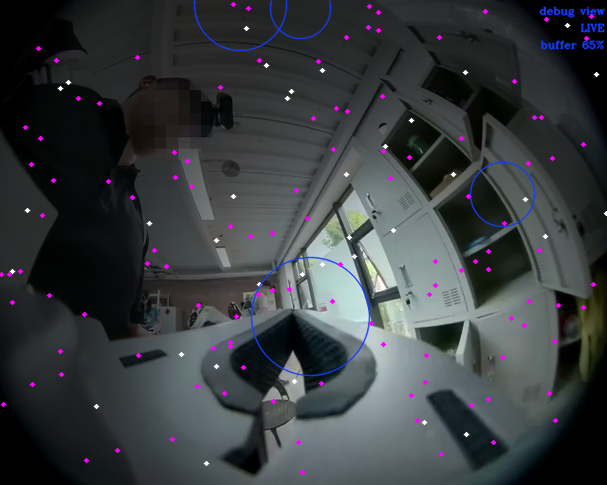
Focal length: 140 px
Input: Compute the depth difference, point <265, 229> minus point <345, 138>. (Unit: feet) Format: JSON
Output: {"estimate_ft": 5.9}
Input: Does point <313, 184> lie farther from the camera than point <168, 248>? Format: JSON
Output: {"estimate": false}
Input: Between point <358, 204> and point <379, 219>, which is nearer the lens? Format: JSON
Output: {"estimate": "point <379, 219>"}
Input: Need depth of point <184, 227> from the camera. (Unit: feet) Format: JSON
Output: {"estimate_ft": 8.3}
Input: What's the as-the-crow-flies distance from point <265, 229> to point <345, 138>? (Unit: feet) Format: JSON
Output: {"estimate_ft": 7.9}
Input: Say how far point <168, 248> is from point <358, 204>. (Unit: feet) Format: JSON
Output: {"estimate_ft": 14.6}
